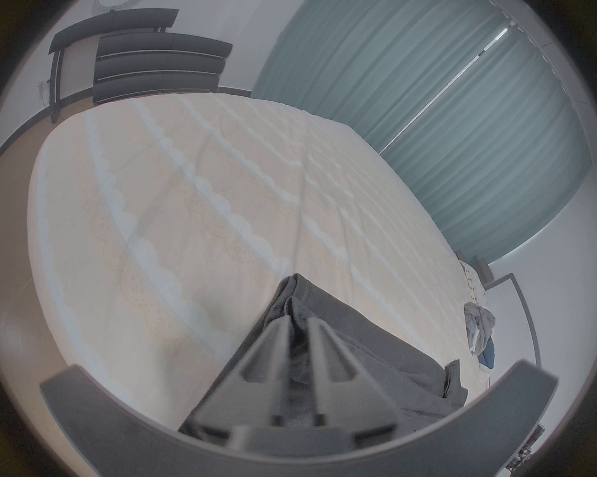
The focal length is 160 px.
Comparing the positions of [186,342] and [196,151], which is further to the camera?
[196,151]

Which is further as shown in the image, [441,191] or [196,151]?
[441,191]

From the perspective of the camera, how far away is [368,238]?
259 mm

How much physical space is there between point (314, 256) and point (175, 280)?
0.13 m

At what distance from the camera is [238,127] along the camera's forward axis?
231mm

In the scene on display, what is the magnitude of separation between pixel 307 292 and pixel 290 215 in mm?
90

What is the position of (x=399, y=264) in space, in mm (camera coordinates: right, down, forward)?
(199, 50, 282)

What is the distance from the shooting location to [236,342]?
0.308 feet

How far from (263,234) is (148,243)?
9.7 cm

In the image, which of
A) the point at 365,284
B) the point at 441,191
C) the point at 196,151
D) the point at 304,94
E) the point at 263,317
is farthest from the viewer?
the point at 304,94

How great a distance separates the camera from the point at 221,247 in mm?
123

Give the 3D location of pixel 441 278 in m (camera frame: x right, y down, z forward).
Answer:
(0.492, 0.137, 0.430)

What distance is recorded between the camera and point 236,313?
10.4 centimetres

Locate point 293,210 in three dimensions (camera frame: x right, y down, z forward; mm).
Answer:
(-5, -34, 189)

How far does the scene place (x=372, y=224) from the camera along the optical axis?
0.30 m

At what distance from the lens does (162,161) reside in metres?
0.13

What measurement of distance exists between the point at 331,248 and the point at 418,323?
0.741 feet

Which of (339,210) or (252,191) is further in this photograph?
(339,210)

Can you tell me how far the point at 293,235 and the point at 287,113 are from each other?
0.44 m

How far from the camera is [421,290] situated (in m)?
0.29

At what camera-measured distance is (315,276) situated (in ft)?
0.52

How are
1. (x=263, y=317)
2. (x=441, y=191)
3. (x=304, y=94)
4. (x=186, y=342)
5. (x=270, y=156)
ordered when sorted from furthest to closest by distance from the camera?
(x=304, y=94)
(x=441, y=191)
(x=270, y=156)
(x=263, y=317)
(x=186, y=342)

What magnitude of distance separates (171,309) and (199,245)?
5.1 centimetres
